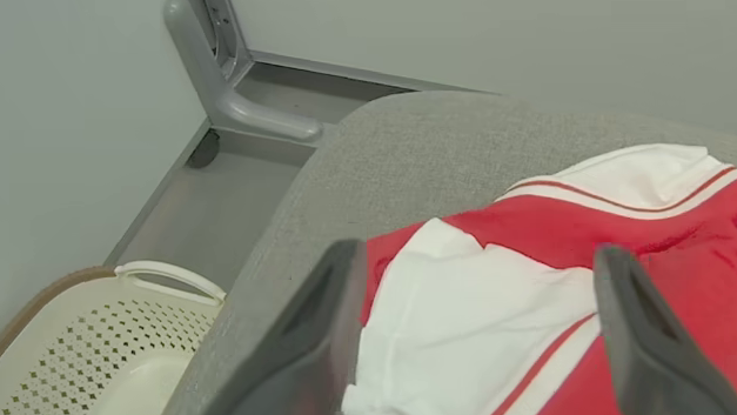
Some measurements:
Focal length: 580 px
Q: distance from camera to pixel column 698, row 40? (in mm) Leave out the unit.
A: 624
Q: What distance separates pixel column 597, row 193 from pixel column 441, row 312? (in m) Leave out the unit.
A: 0.113
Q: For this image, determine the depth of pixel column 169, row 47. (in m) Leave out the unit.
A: 0.717
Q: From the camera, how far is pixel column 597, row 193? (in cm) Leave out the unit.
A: 28.6
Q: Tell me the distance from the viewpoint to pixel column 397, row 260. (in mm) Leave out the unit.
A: 267
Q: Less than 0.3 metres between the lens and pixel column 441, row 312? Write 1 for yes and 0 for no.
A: 1
